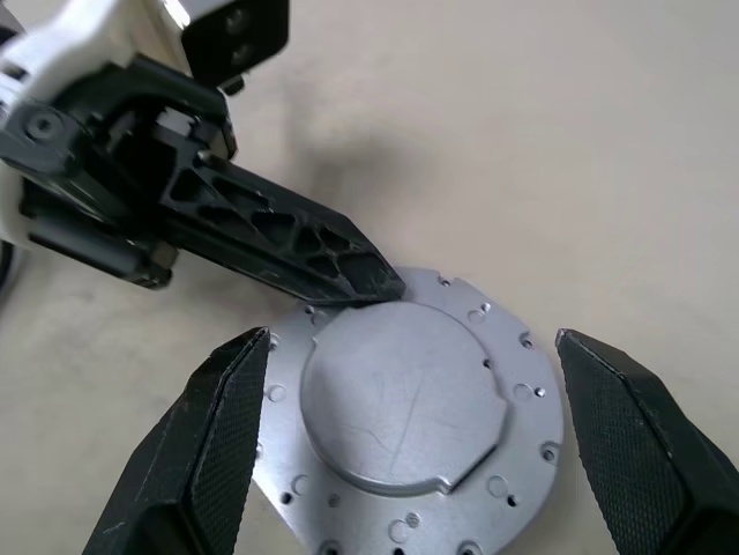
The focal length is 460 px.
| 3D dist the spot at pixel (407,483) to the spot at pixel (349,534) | 0.7 in |
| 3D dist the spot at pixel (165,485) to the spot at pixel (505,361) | 3.6 in |
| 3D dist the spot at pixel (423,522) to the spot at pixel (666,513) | 2.1 in |
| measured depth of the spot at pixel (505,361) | 4.9 in |
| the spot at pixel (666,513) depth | 2.5 in |
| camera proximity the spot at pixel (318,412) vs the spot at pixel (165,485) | The spot at pixel (165,485) |
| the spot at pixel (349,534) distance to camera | 4.0 in |
